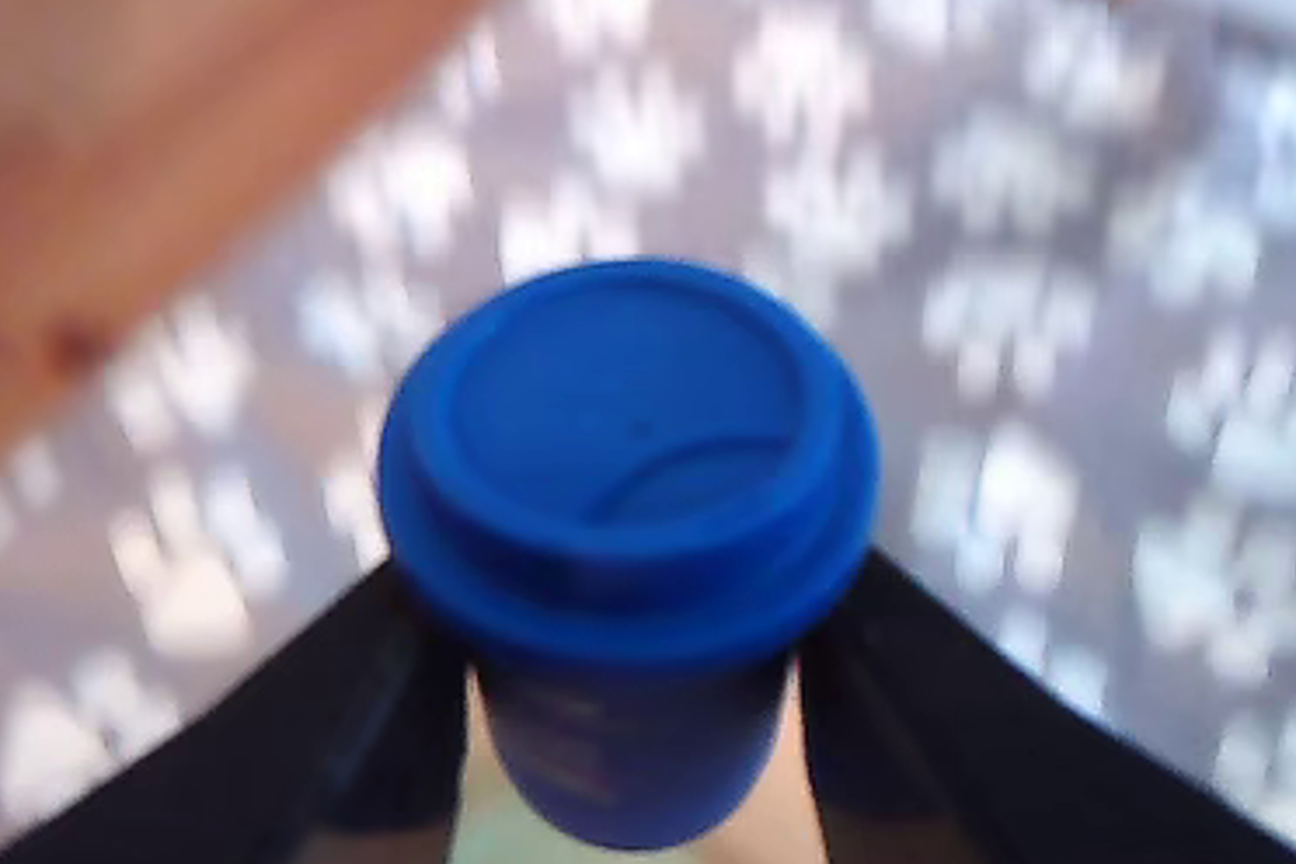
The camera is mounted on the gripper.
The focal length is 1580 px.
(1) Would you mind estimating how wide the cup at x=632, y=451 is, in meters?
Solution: 0.030 meters
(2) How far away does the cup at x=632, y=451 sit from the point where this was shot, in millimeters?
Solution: 100 millimeters
